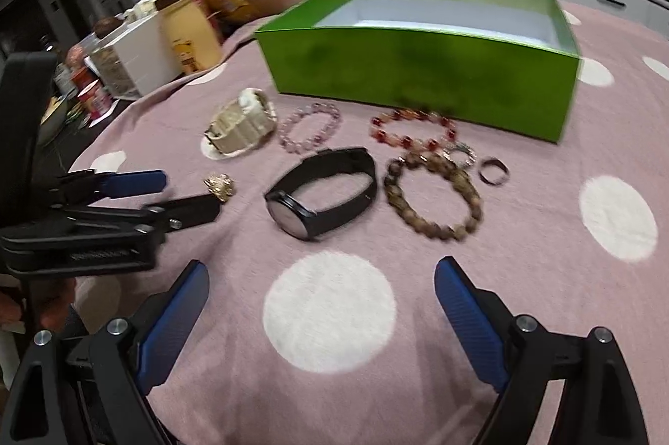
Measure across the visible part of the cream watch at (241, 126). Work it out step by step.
True span ≈ 6.4 cm
Edges: (216, 149), (270, 101)
Span in the image = √((270 - 216)² + (149 - 101)²) = 72 px
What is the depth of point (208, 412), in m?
0.119
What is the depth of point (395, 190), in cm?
18.6
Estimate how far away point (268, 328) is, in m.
0.150
